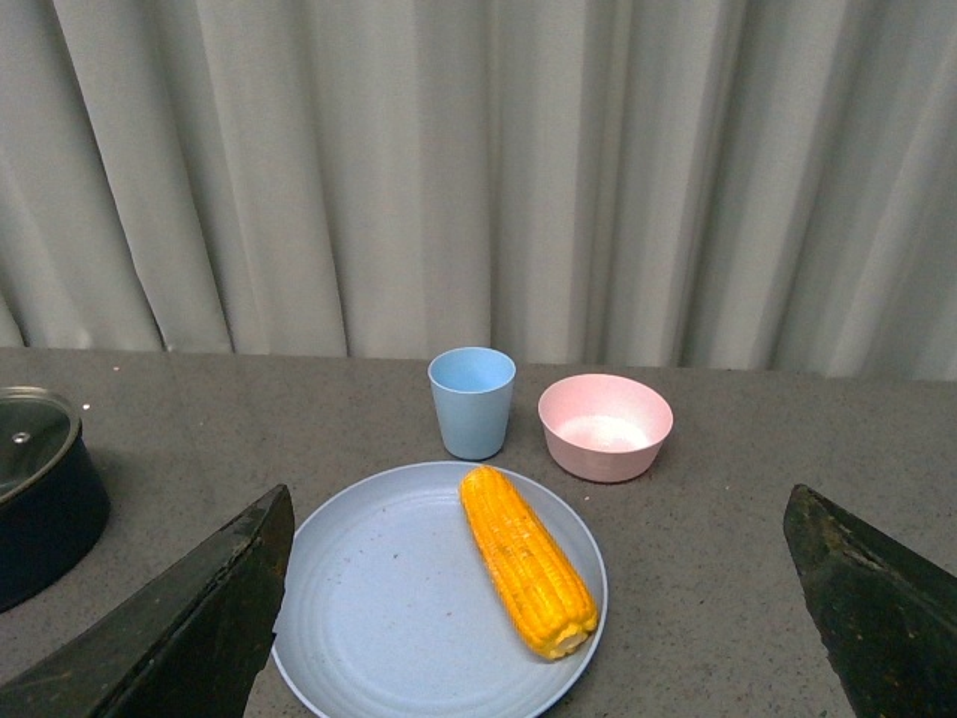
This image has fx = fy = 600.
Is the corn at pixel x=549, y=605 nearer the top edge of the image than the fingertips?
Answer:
No.
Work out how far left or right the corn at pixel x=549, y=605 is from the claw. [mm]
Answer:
Approximately 34 millimeters right.
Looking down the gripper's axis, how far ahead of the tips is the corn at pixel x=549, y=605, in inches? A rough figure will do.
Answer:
6 inches from the fingertips.
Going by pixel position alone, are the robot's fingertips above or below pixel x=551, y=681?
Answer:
The robot's fingertips appear above pixel x=551, y=681 in the picture.
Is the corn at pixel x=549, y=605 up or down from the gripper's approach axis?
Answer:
Go down.
